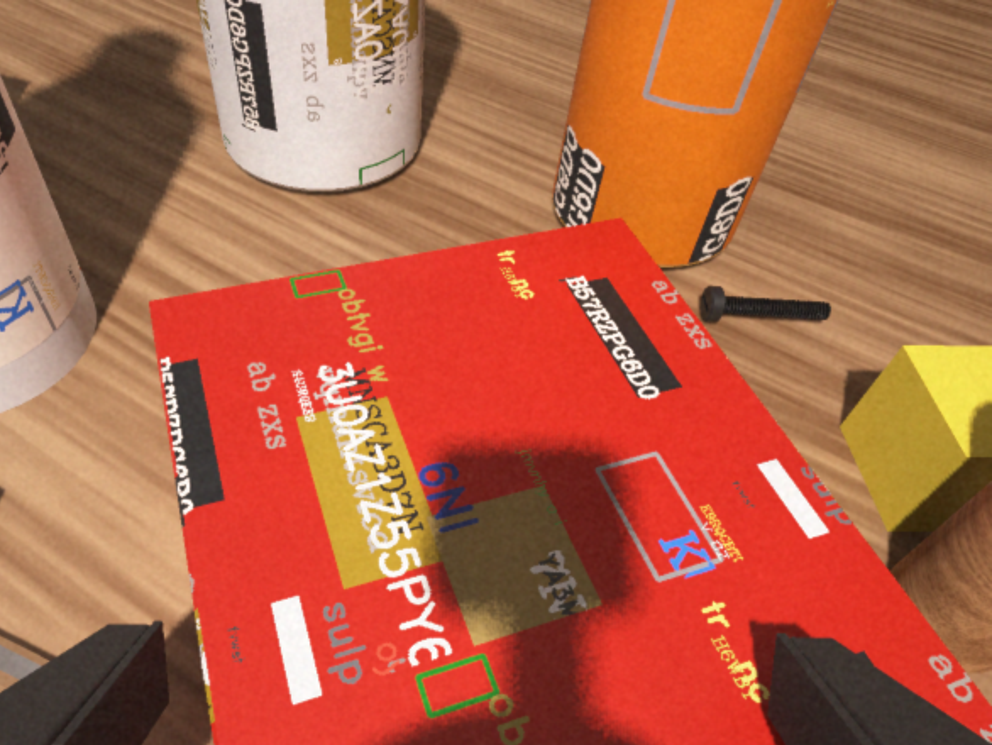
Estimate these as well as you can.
Prompt: How far must the end effector travel sideways and vertically to aim directly at the cube seen at (925, 434)? Reply in plain English.
Response: 111 mm right and 26 mm up in the gripper's frame.

Prompt: need to line up on the can seen at (681, 115), how much each way
Reply in plain English.
Response: Jog 59 mm right and 105 mm up.

Prompt: Is the pointing axis of your fingers within 30 mm of the box seen at (505, 540)?
Response: Yes

Prompt: The bolt, relative to the gripper: left side or right side? Reply in plain English.
Response: Right, I think.

Prompt: How much more forward travel do the fingers need to be level with the cube seen at (925, 434)? Reply in plain English.
Response: Something like 62 mm.

